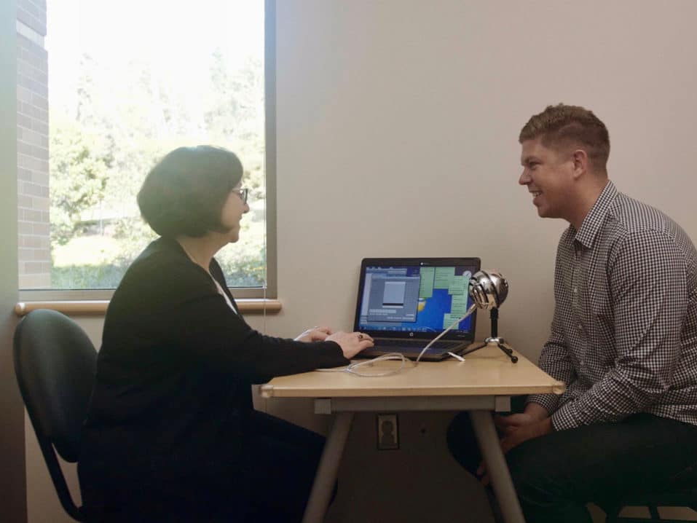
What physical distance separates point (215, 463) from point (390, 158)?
1252mm

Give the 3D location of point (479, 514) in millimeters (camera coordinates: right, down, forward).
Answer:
(484, 933, 2296)

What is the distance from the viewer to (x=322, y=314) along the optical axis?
2.32m

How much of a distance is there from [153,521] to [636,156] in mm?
1931

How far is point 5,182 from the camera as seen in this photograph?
225cm

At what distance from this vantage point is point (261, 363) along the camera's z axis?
1.56 meters

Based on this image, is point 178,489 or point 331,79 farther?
point 331,79

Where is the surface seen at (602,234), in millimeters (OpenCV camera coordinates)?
(692, -74, 1672)

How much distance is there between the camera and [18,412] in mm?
2312

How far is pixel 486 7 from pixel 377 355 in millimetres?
1340

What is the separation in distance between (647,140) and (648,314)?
1.00 m

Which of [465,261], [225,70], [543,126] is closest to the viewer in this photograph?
[543,126]

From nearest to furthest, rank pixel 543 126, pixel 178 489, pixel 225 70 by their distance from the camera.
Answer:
pixel 178 489, pixel 543 126, pixel 225 70

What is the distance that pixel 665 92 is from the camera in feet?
7.27

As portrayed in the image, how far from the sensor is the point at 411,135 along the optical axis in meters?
2.30

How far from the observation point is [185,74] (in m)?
2.52

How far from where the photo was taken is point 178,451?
150 centimetres

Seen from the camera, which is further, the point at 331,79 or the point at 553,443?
the point at 331,79

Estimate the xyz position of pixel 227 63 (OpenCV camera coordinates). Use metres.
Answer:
(-0.47, -0.77, 2.50)

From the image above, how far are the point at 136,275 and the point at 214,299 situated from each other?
0.63 ft

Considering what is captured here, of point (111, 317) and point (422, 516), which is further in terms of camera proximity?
point (422, 516)

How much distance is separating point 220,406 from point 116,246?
3.83 feet

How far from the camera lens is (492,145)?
7.46 feet
